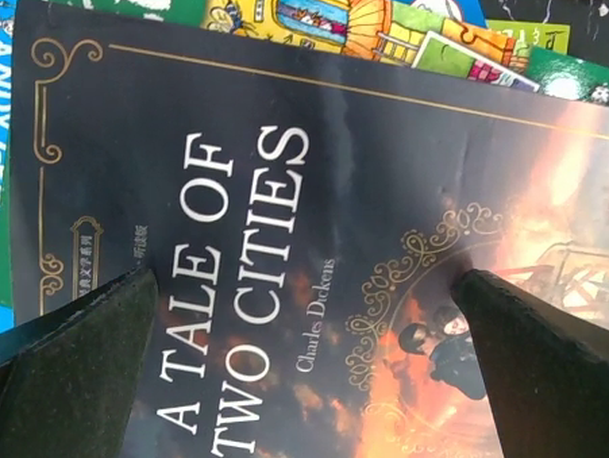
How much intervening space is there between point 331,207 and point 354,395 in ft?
0.23

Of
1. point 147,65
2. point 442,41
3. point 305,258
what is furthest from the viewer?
point 305,258

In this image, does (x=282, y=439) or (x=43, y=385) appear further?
(x=282, y=439)

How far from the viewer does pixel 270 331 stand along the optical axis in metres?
0.18

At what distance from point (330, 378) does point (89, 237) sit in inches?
3.74

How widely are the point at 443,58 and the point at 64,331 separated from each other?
0.13 meters

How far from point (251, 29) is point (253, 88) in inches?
1.19

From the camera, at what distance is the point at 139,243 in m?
0.17

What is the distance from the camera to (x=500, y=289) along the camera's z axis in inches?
4.95

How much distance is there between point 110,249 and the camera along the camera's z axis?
17.2 centimetres

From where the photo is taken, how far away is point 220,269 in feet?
0.58

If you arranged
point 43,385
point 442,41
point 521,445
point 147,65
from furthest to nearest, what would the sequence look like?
point 442,41, point 147,65, point 521,445, point 43,385

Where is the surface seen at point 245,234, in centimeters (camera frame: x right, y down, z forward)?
(-1.9, 0.2, 17.2)

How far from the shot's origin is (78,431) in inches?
4.01

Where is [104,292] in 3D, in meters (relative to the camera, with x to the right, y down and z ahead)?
(-0.045, 0.014, 0.121)

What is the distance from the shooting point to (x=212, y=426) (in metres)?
0.19

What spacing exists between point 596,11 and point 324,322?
0.23 metres

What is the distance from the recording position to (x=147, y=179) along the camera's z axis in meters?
0.16

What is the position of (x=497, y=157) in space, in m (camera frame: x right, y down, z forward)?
(0.058, -0.022, 0.156)

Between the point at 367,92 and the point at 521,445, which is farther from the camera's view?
the point at 367,92

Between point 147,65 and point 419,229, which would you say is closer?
point 147,65

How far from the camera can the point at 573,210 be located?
0.472 feet

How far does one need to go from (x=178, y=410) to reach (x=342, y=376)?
5.9 cm
